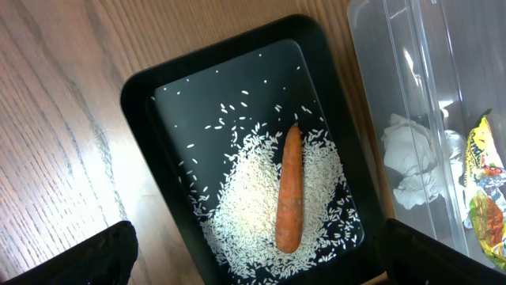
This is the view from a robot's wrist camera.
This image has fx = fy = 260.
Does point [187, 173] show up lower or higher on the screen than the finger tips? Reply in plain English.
In the shot, point [187, 173] appears higher than the finger tips.
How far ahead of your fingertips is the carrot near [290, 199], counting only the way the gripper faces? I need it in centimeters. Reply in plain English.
The forward offset of the carrot near [290, 199] from the gripper's fingertips along the approach axis is 13.4 cm.
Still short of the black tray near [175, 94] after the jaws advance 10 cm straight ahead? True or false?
True.
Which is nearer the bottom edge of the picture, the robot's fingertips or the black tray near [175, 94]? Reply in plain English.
The robot's fingertips are closer to the bottom edge than the black tray near [175, 94].
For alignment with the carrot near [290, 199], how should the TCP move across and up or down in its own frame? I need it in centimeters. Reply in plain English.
The sideways and vertical offset from the gripper's axis to the carrot near [290, 199] is 3.6 cm right and 9.0 cm down.
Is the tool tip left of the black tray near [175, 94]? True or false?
False.
